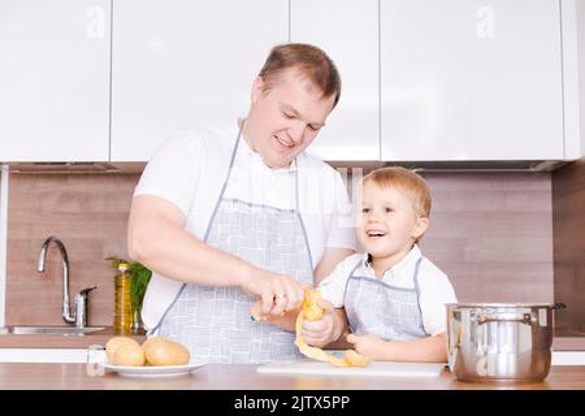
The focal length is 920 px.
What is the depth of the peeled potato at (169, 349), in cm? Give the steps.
Edge pixels: (144, 352), (189, 352)
True size ~ 6.7 cm
Size in pixels = 189 - 144 = 45 px
Distance from the camera = focal length * true size / size in pixels = 920 * 6.7 / 45 = 137.0 cm
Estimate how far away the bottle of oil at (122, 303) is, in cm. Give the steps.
Edge pixels: (123, 262), (123, 335)
True size ~ 24.3 cm
Size in pixels = 335 - 262 = 73 px
Distance from the camera = focal length * true size / size in pixels = 920 * 24.3 / 73 = 306.2 cm
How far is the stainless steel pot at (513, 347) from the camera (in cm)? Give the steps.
Edge pixels: (447, 341), (553, 341)
True size ~ 14.7 cm
Size in pixels = 553 - 447 = 106 px
Distance from the camera = focal length * true size / size in pixels = 920 * 14.7 / 106 = 127.6 cm
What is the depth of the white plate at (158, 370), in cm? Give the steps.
Edge pixels: (101, 366), (202, 366)
True size ~ 14.5 cm
Size in pixels = 202 - 101 = 101 px
Distance from the camera = focal length * true size / size in pixels = 920 * 14.5 / 101 = 132.1 cm
